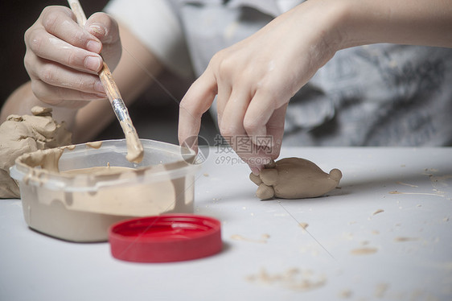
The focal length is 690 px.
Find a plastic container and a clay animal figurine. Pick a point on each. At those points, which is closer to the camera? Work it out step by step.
Plastic container: pixel (102, 192), depth ≈ 44.8 cm
Clay animal figurine: pixel (294, 179), depth ≈ 53.9 cm
Compare the depths: 44.8 < 53.9
Answer: plastic container
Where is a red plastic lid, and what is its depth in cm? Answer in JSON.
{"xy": [165, 238], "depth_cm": 44.2}
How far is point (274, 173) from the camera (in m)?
0.534
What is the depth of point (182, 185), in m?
0.476
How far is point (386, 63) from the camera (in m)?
0.783
